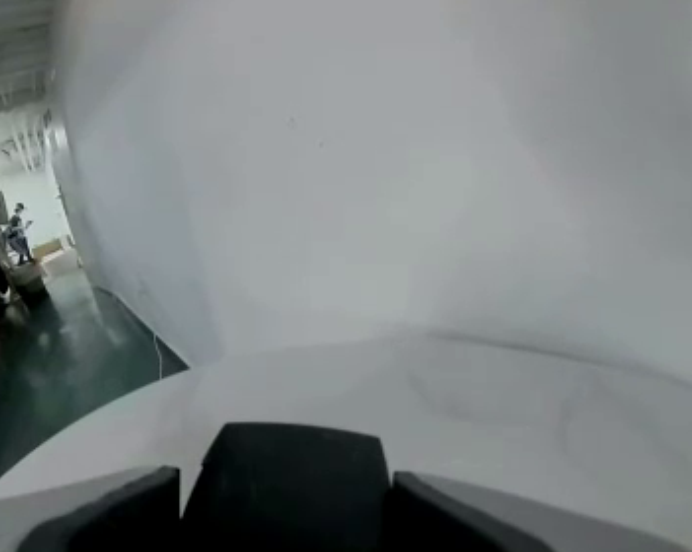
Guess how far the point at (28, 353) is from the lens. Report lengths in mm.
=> 1372
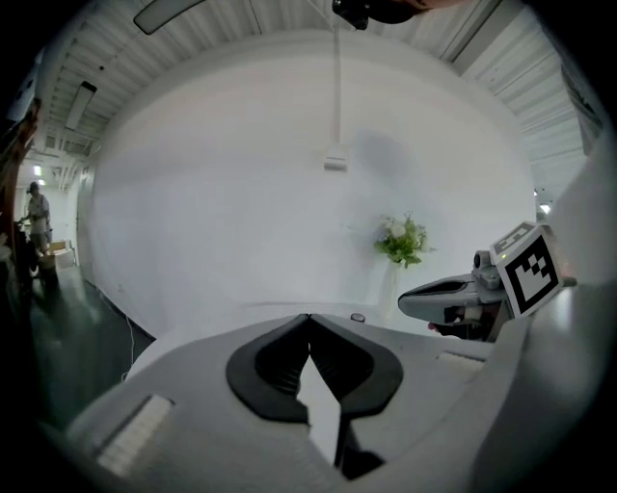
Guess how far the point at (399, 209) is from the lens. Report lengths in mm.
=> 517
